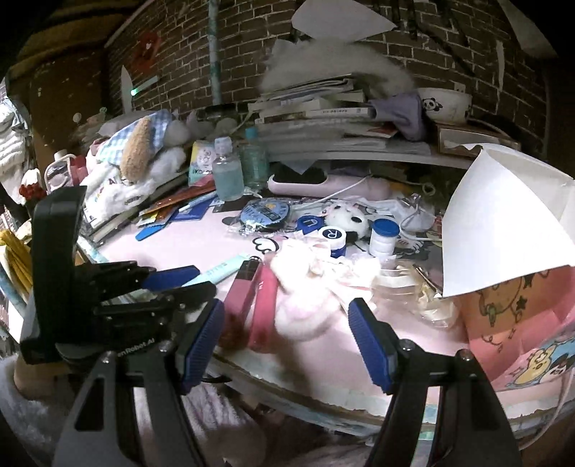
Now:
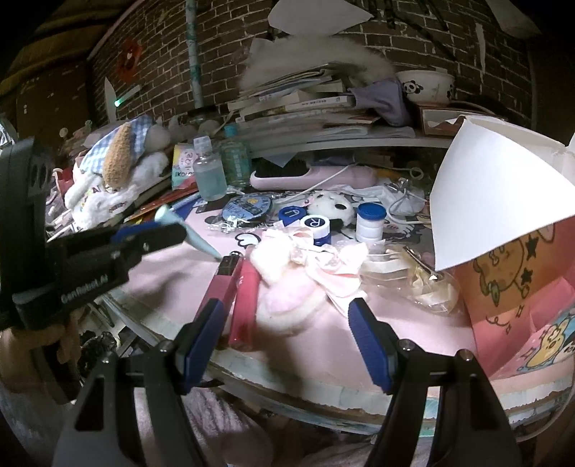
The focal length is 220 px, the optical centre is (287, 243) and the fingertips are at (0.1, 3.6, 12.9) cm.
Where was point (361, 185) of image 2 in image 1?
[375, 197]
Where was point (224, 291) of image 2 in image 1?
[244, 295]
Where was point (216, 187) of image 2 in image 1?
[233, 188]
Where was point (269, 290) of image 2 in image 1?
[287, 297]
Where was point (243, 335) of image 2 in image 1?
[262, 338]
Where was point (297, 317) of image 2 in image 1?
[312, 323]
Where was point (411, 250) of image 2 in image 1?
[420, 268]
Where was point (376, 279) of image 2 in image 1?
[386, 293]
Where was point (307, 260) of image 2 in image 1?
[324, 271]
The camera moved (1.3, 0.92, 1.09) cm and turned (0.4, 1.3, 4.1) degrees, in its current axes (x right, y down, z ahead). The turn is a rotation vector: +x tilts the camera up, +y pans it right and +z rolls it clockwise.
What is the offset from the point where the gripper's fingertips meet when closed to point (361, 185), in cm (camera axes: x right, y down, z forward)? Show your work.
Match in image 1: (375, 197)
Lens distortion: small
Without the rotation = (375, 197) rotated by (-0.4, -1.3, -4.1) degrees = (366, 193)
Disparity in y = 193 - 185 = 8 px, too small to triangulate
Estimated depth ≈ 31.4 cm
Right of the camera ≈ 11.3 cm
Down from the camera ≈ -8.8 cm
From the fingertips = (right, down, depth) - fingertips = (11.3, -8.8, 31.4) - (0.1, 3.6, 12.9) = (11.2, -12.4, 18.5) cm
Between the fingers? no
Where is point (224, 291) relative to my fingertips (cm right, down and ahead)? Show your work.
Match in image 1: (244, 295)
Lens distortion: too large to triangulate
Estimated depth ≈ 16.2 cm
Right of the camera ≈ -4.9 cm
Down from the camera ≈ 3.7 cm
From the fingertips = (right, down, depth) - fingertips = (-4.9, 3.7, 16.2) - (0.1, 3.6, 12.9) = (-5.0, 0.1, 3.3) cm
Between the fingers? no
